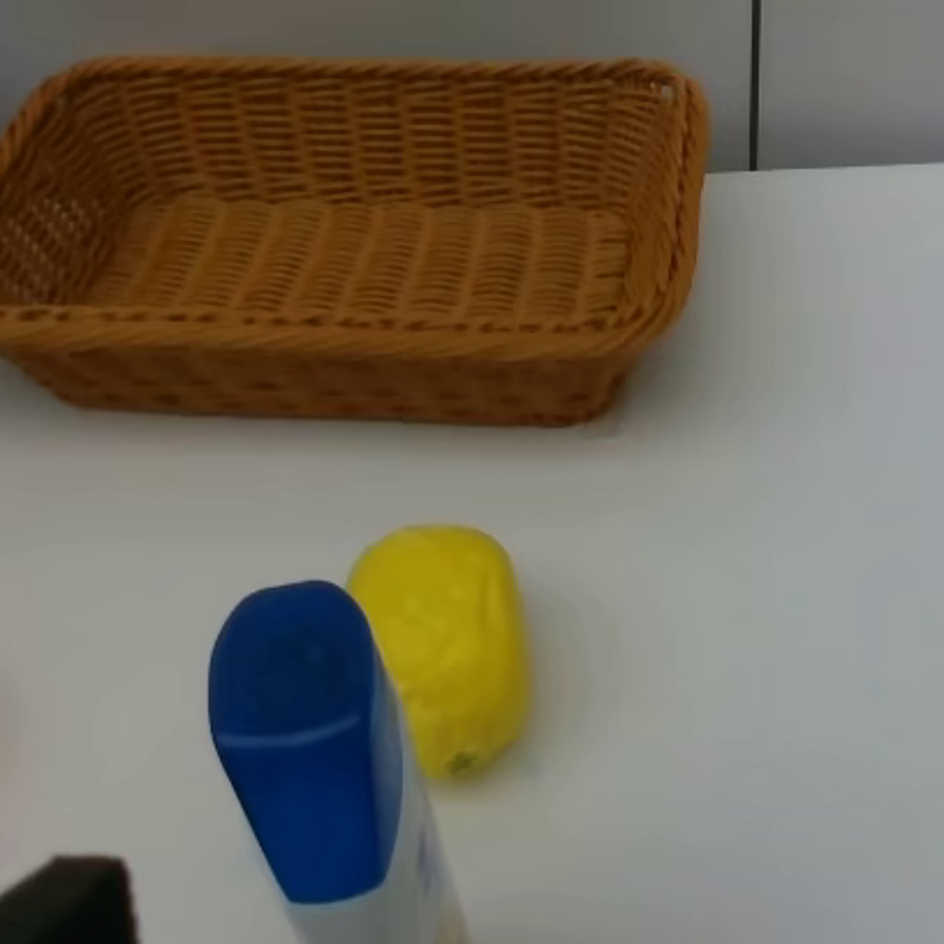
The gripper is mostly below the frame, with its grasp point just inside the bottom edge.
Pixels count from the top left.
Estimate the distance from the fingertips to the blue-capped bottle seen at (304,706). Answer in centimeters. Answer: 14.2
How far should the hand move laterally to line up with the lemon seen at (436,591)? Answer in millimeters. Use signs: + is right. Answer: -60
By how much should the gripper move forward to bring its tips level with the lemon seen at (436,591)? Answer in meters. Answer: 0.292
